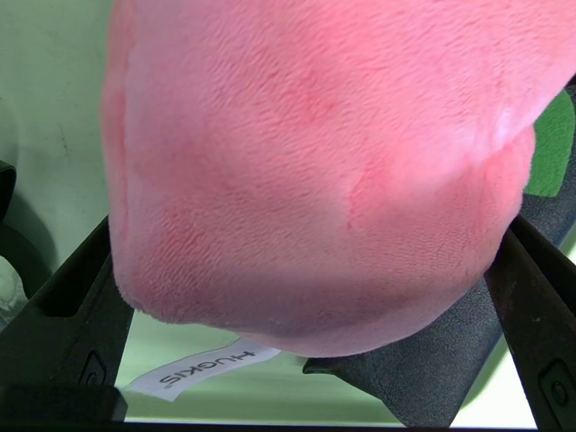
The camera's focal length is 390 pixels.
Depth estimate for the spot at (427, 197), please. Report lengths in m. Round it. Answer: Approx. 0.07m.
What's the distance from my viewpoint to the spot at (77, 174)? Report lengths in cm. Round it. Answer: Approx. 14cm.
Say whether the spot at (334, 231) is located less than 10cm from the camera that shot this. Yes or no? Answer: Yes.
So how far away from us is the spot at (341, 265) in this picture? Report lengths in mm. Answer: Approx. 71mm.
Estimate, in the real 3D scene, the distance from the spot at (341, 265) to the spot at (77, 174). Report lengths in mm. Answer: Approx. 112mm.
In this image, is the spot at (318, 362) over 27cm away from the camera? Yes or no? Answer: No.
